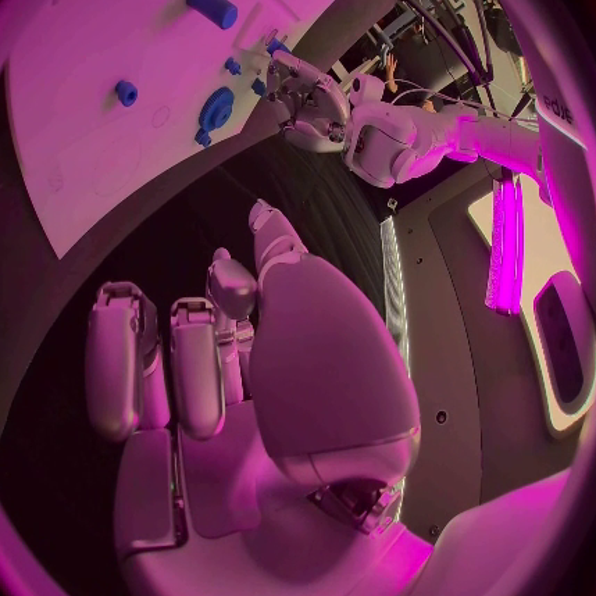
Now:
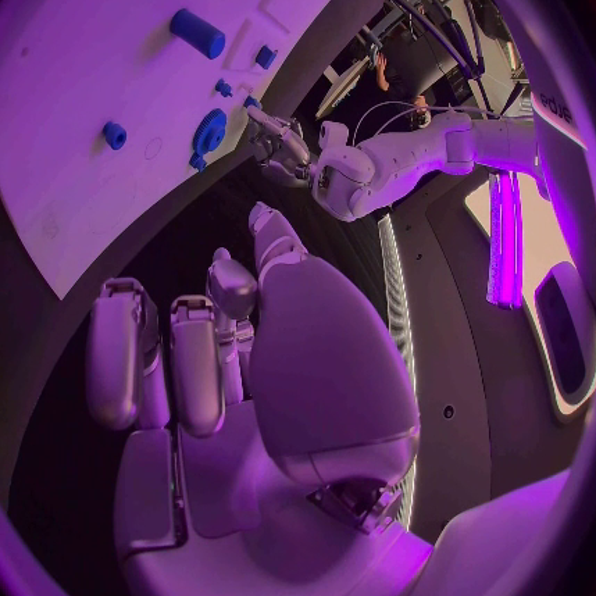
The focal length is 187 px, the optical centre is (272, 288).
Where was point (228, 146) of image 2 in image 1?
[234, 128]
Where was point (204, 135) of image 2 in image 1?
[211, 111]
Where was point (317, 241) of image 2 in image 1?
[320, 236]
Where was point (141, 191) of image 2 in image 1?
[145, 159]
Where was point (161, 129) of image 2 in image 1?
[170, 99]
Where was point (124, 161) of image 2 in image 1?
[132, 125]
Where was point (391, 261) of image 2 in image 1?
[391, 264]
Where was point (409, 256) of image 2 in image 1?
[409, 260]
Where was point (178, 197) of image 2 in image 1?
[182, 174]
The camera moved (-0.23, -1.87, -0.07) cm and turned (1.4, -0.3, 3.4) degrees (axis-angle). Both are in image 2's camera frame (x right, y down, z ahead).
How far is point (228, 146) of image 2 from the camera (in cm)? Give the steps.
Match in image 1: (234, 128)
Lens distortion: too large to triangulate
Estimated depth ≈ 33.8 cm
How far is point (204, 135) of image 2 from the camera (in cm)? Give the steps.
Match in image 1: (211, 111)
Lens distortion: too large to triangulate
Estimated depth ≈ 20.9 cm
